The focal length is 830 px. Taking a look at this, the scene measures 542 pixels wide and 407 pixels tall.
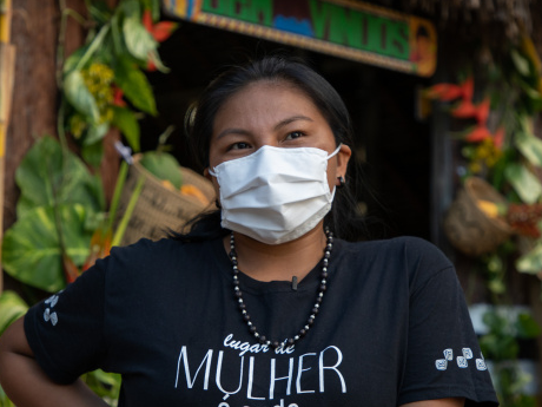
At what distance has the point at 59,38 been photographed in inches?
91.4

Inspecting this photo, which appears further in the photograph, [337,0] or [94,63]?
[337,0]

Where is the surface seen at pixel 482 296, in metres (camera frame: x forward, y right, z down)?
(3.20, 0.82, 0.36)

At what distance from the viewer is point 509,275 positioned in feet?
10.7

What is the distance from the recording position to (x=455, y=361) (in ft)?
4.35

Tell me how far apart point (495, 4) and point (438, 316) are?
194cm

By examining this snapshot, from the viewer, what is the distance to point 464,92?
125 inches

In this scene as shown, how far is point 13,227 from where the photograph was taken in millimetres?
2159

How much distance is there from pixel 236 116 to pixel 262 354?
44 centimetres

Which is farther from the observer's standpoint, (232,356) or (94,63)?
(94,63)

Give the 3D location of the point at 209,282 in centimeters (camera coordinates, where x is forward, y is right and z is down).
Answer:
(143, -11, 14)

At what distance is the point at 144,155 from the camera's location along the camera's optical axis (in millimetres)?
2520

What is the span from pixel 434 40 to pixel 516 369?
4.23 feet

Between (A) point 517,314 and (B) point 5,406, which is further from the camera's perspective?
(A) point 517,314

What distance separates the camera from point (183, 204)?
2.38 metres

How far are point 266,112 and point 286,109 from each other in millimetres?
38

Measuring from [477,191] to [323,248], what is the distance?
69.7 inches

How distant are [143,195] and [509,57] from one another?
67.8 inches

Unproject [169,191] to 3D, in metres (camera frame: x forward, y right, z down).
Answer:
(2.36, -0.29, -0.03)

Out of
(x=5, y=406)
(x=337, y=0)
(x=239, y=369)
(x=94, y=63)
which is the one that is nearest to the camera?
(x=239, y=369)

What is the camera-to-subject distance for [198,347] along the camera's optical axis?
1330mm

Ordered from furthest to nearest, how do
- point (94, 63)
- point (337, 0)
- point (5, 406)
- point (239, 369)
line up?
point (337, 0), point (94, 63), point (5, 406), point (239, 369)

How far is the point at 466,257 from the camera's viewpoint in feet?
10.4
